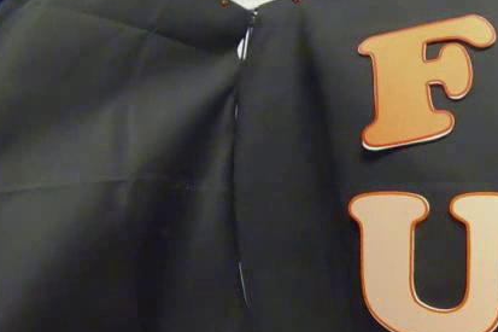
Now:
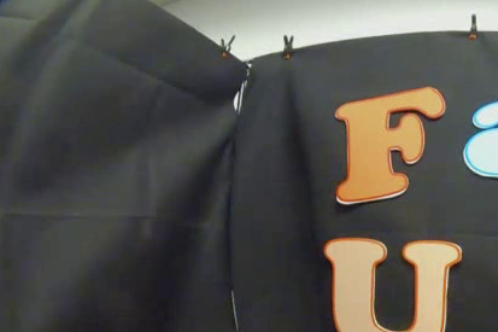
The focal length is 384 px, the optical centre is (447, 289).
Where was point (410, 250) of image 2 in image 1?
[460, 205]
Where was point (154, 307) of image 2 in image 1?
[140, 290]
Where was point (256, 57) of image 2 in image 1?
[262, 4]
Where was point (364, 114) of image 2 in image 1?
[395, 46]
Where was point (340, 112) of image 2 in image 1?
[364, 47]
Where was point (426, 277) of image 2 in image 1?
[481, 238]
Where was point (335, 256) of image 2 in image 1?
[363, 215]
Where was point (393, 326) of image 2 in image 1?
[439, 302]
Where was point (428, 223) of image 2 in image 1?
[482, 173]
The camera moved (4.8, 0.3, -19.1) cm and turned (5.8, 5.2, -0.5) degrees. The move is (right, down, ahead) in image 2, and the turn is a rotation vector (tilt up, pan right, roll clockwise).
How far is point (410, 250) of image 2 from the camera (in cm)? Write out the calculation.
Match in image 1: (460, 205)
Lens distortion: too large to triangulate
Estimated depth ≈ 86.7 cm
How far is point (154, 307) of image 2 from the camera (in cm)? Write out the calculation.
Match in image 1: (140, 290)
Lens distortion: too large to triangulate
Estimated depth ≈ 64.8 cm
